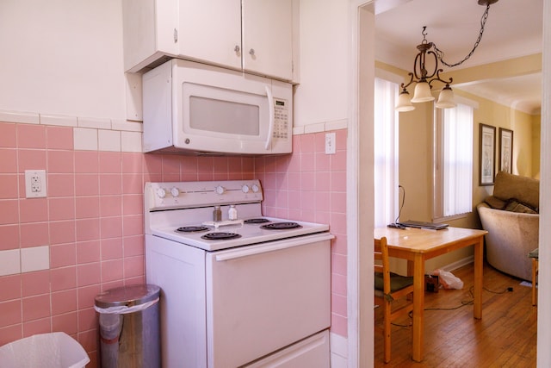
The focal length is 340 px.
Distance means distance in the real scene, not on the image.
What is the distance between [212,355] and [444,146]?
390 cm

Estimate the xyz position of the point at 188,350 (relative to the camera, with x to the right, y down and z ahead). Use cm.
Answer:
(-39, 73, 151)

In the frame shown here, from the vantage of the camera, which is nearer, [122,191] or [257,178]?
[122,191]

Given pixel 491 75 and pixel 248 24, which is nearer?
pixel 248 24

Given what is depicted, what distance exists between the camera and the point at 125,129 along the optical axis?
179 cm

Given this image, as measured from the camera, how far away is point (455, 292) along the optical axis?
3.63 meters

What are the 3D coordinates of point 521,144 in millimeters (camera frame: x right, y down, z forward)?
(4566, -736, 6375)

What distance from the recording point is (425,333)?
107 inches

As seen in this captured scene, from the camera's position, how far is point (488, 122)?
5.29m

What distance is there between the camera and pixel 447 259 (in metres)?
4.30

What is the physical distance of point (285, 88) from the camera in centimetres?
196

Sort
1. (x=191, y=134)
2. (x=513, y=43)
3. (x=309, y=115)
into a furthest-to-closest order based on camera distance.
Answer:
(x=513, y=43), (x=309, y=115), (x=191, y=134)

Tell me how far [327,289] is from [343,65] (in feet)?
3.85

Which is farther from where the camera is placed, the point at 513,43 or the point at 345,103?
the point at 513,43

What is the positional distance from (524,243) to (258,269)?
12.6 ft

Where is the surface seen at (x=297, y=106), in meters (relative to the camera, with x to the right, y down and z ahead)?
(0.13, -0.45, 2.01)

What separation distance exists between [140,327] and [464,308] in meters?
2.93

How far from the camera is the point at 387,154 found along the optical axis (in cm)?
338

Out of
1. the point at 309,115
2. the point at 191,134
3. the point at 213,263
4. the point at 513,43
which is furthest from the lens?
the point at 513,43

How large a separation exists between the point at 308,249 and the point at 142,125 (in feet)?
3.61

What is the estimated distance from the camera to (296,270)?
1.67 m

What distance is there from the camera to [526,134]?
6.57 metres

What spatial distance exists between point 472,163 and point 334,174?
3.98 metres
